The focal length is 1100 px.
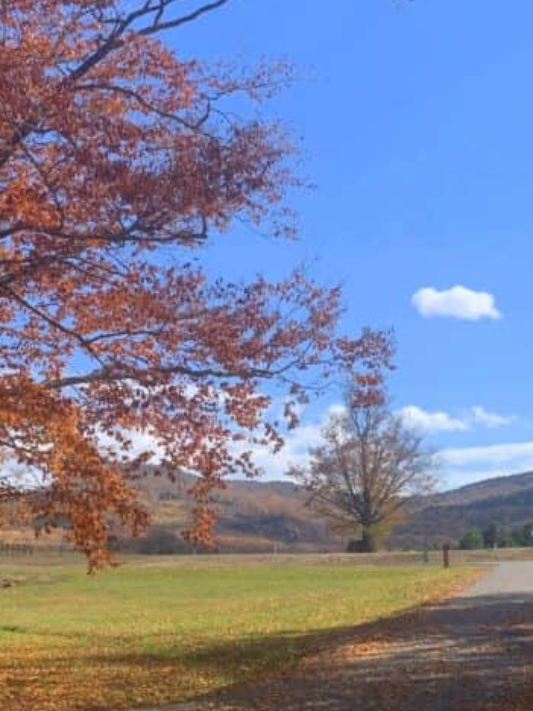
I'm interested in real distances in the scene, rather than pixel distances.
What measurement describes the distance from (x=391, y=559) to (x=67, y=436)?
4918 cm

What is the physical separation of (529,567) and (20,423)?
1361 inches

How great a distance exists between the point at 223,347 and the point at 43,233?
8.99 ft

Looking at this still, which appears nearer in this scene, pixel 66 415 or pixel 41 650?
pixel 66 415

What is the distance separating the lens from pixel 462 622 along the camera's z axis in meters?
21.2

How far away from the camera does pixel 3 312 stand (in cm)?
1474

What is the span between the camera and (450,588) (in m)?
32.9

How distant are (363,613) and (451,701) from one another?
15077mm

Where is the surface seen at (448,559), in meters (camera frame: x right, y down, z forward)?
(9.57, 10.76, 56.83)

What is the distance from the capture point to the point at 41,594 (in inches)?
1572

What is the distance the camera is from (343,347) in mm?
14797

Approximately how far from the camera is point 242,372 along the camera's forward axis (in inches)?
579

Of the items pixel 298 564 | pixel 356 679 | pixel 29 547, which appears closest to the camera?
pixel 356 679

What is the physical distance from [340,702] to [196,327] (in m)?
5.29

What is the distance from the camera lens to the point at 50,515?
15.5 m

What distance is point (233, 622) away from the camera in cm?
2577

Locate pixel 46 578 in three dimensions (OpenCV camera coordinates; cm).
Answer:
(-1039, 1053, 5144)

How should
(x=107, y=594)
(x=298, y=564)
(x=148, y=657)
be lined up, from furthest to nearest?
(x=298, y=564)
(x=107, y=594)
(x=148, y=657)

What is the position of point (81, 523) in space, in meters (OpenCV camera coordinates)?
(-2.58, 2.35, 15.25)

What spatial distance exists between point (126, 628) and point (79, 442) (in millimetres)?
12114

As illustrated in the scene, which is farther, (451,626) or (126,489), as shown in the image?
(451,626)

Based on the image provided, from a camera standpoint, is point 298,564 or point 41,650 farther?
point 298,564

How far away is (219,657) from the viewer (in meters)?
18.1
